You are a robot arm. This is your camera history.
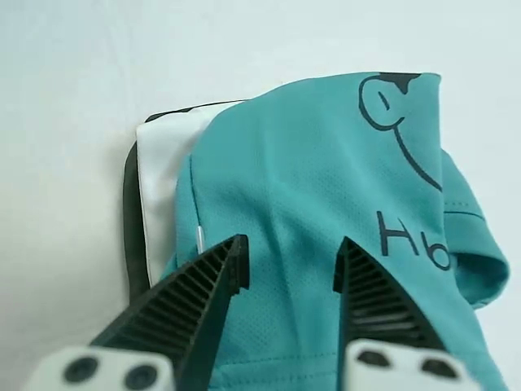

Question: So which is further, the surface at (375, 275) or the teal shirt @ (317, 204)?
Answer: The teal shirt @ (317, 204).

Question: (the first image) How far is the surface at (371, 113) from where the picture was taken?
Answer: 168 millimetres.

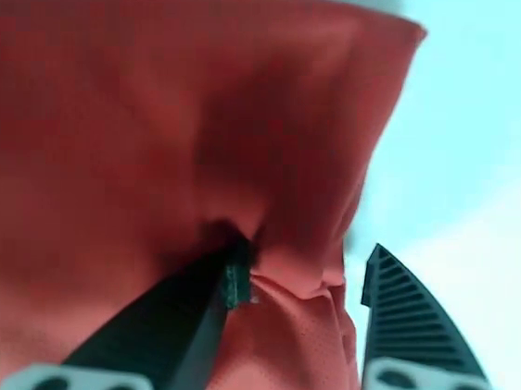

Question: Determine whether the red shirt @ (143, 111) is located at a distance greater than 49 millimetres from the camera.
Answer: Yes.

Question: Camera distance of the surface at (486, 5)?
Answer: 109 millimetres.

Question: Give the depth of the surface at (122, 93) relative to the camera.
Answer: 120 millimetres.

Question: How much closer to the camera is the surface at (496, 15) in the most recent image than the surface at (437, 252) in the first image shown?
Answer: 52 millimetres.

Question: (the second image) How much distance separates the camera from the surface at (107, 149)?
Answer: 126 millimetres.

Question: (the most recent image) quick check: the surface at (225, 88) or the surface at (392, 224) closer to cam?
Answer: The surface at (225, 88).

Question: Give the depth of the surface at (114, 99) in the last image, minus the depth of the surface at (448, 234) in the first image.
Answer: -46 millimetres.

